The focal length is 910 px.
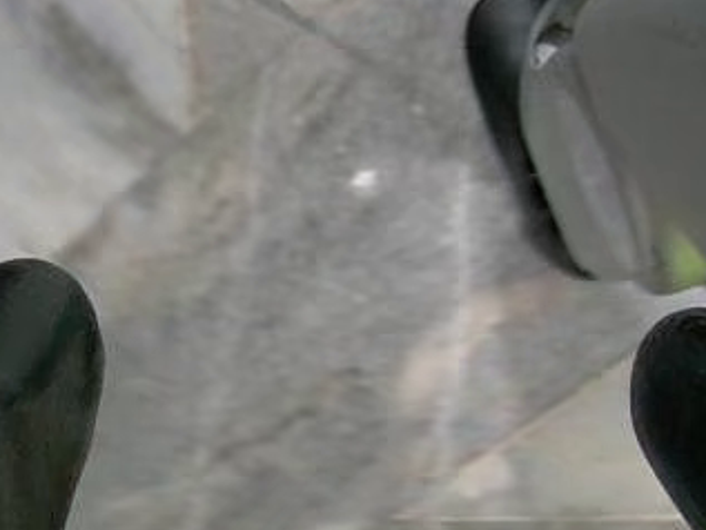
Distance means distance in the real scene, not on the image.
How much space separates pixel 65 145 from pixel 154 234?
0.284ft

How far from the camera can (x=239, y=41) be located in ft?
1.937

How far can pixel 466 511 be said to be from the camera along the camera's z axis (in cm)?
64.7

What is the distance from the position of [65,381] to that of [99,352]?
0.016 m

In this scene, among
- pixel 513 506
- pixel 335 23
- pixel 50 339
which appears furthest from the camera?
pixel 513 506

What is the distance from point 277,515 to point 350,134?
0.289 metres

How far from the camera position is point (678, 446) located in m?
0.099

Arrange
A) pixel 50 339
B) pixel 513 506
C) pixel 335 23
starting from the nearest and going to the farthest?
pixel 50 339 < pixel 335 23 < pixel 513 506

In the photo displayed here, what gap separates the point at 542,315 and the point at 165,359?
26.9 centimetres

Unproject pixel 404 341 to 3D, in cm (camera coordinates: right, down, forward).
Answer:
(3.5, 5.4, 62.4)

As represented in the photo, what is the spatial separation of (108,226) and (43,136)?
7.6 cm

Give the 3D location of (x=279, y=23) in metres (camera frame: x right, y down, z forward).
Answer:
(-0.047, -0.154, 0.584)

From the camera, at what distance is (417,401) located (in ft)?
2.076

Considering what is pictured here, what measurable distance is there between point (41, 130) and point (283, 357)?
0.232 meters

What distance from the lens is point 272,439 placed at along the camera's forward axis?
2.154 ft

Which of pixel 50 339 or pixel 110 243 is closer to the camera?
pixel 50 339

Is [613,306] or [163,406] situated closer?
[613,306]

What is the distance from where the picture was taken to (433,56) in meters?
0.576

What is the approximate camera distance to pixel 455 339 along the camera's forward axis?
61.8 centimetres

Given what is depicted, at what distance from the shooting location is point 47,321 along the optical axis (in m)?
0.088

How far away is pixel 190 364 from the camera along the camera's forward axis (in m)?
0.651

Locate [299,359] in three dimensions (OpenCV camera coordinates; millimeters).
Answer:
(-38, 68, 638)

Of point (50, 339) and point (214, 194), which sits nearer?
point (50, 339)
